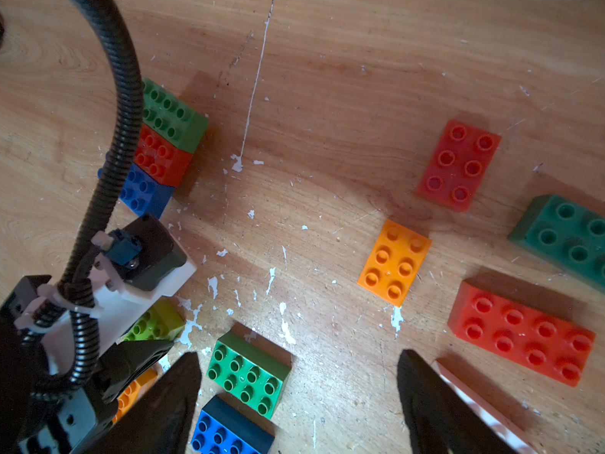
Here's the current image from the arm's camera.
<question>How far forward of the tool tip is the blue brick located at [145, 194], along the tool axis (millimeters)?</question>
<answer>139 millimeters</answer>
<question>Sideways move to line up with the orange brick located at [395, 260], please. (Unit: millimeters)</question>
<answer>right 63 millimeters</answer>
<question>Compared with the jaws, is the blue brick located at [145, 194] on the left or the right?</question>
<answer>left</answer>
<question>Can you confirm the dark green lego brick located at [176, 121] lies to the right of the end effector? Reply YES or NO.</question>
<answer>NO</answer>
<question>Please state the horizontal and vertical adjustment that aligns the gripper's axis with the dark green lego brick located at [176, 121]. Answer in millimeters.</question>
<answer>left 104 millimeters / up 60 millimeters</answer>
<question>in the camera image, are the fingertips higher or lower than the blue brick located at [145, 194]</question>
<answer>lower</answer>
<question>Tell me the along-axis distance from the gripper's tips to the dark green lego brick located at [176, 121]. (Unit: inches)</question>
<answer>6.3 inches</answer>
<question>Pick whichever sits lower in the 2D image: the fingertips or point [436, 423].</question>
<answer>point [436, 423]</answer>
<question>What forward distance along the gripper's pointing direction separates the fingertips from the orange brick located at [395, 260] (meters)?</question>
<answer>0.082 meters</answer>
